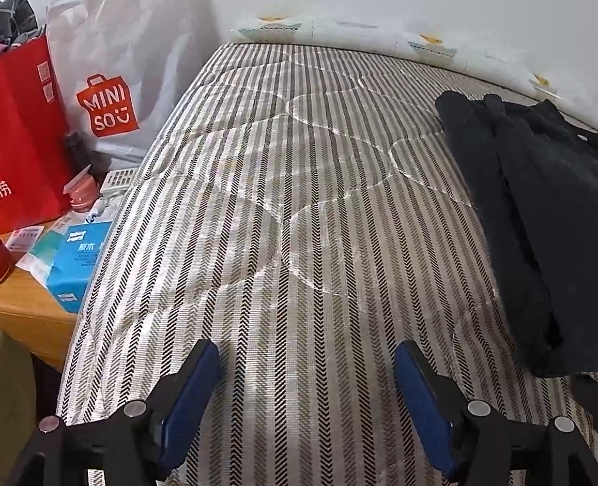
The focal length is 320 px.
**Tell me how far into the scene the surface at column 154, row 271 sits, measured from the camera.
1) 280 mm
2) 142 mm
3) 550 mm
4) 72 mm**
2

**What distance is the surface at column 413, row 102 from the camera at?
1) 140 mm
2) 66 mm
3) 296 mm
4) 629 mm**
3

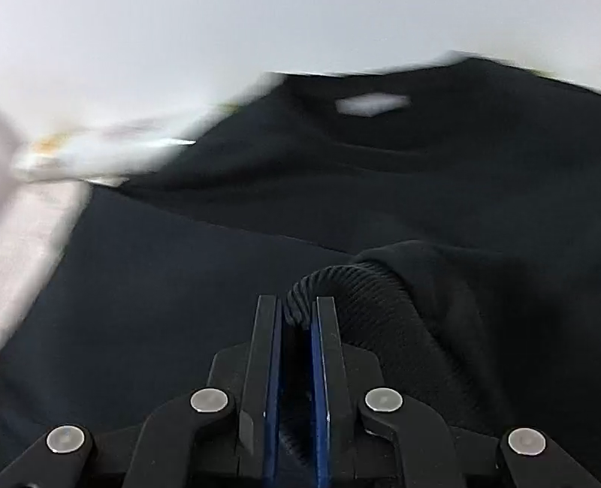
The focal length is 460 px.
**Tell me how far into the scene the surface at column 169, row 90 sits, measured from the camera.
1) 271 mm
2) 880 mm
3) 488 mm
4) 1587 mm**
3

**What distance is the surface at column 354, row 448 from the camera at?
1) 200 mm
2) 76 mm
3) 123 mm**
2

